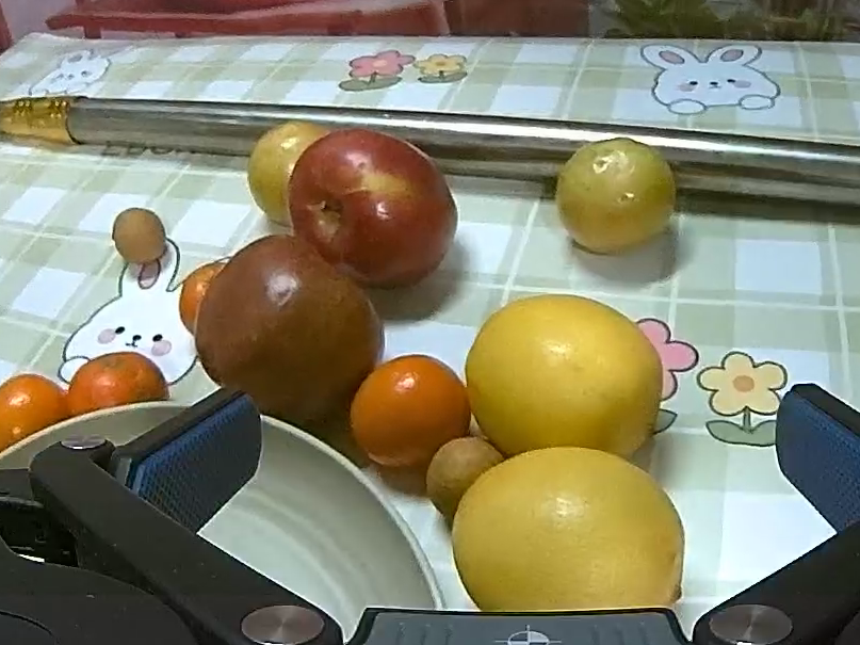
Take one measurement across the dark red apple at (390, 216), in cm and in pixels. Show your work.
Real size: about 7.2 cm
Endpoints: (301, 156), (445, 253)
Size in pixels = sqrt((445 - 301)^2 + (253 - 156)^2) = 174 px
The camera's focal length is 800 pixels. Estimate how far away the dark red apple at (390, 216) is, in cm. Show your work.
Depth = focal length * real size / size in pixels = 800 * 7.2 / 174 = 33.1 cm
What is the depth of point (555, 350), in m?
0.239
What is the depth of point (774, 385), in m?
0.280
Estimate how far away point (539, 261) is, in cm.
34.5
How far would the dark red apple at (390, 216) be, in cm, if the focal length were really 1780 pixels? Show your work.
Depth = focal length * real size / size in pixels = 1780 * 7.2 / 174 = 73.7 cm
